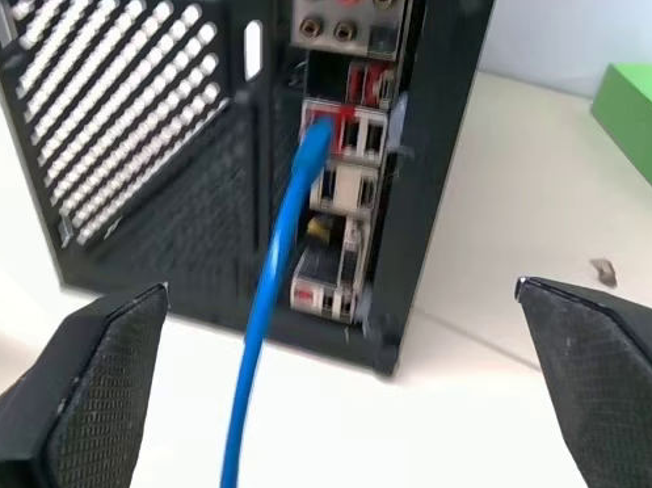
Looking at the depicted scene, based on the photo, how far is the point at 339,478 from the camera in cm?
20.6

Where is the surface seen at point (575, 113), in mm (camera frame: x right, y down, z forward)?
(238, -125, 509)

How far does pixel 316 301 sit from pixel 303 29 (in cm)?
12.1

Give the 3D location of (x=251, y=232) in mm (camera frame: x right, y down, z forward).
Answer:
(-33, -5, 226)

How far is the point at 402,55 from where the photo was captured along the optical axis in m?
0.171

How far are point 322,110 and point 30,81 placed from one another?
120 mm

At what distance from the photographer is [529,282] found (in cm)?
10.2

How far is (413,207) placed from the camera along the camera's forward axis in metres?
0.203

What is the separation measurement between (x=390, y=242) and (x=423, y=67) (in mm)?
72

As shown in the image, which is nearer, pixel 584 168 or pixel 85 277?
pixel 85 277

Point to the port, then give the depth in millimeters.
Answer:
[329,127], 190 millimeters

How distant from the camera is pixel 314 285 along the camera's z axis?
9.36 inches

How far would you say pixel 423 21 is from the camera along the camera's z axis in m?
0.166

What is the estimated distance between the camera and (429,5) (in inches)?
6.25

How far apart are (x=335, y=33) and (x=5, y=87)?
0.458 ft

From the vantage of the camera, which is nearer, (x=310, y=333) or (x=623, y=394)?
(x=623, y=394)

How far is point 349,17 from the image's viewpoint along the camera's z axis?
0.546 ft
